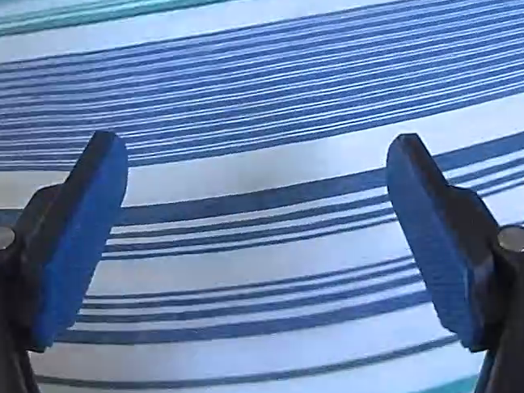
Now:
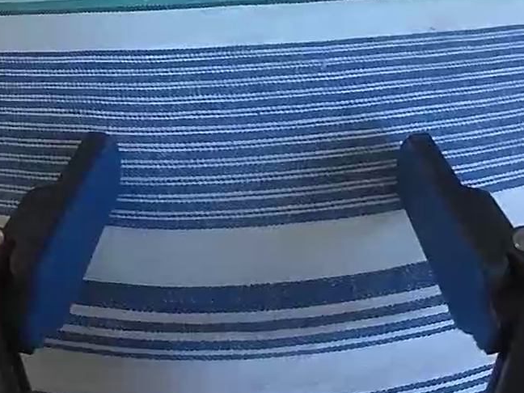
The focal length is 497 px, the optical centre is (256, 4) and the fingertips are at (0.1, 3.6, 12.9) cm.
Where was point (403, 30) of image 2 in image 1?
[282, 17]
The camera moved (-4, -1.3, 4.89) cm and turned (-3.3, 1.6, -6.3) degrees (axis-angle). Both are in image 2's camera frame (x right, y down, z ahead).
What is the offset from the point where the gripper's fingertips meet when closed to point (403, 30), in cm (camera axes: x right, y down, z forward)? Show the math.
Same point in image 1: (282, 17)
Lens distortion: small
With the camera's turn undone = (282, 17) rotated by (3.3, -1.6, 6.3) degrees = (268, -10)
Disparity in x = 268 − 403 = -135 px
Pixels from centre = 268 − 256 = 12 px
Depth = (focal length × move right − pixels from centre × move ahead) / disparity = (497 × (-4) − 12 × 4.89) / (-135) = (-1988 − 58.68) / (-135) = -2046.68 / (-135) = 15.2 cm
Right of the camera = (x − centre x) × depth / focal length = (403 − 256) × 15.2 / 497 = 4.5 cm
Down from the camera = (y − centre y) × depth / focal length = (30 − 4) × 15.2 / 497 = 0.8 cm
Offset = (right, down, depth) − fingertips = (4.5, 0.8, 15.2) − (0.1, 3.6, 12.9) = (4.4, -2.8, 2.3) cm
Would the fingertips close on that exact spot? no
